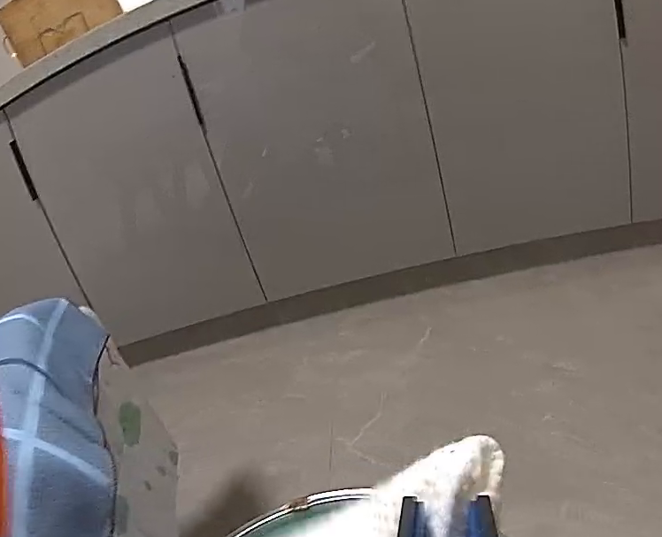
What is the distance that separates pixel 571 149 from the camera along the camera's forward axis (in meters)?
1.03

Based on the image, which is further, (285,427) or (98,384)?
(285,427)

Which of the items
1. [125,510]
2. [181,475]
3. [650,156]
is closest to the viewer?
[125,510]

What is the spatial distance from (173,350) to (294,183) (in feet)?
1.70

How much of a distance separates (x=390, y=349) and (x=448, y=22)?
25.40 inches

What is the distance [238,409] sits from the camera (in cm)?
105.6

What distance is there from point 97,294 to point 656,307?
1219 millimetres

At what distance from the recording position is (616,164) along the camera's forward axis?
3.386ft

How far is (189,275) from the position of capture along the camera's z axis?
1201 mm

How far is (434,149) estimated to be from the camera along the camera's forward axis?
105.0 centimetres

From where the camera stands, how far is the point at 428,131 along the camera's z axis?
1.04 metres

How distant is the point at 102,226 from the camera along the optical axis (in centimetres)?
114.8

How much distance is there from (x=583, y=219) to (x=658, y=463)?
0.61m

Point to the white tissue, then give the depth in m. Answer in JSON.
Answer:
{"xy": [461, 489], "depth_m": 0.113}

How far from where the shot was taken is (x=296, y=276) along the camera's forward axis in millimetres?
1192

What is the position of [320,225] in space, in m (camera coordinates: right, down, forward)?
(-0.022, -0.090, 1.136)

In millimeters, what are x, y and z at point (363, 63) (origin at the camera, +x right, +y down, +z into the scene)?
(46, -388, 981)
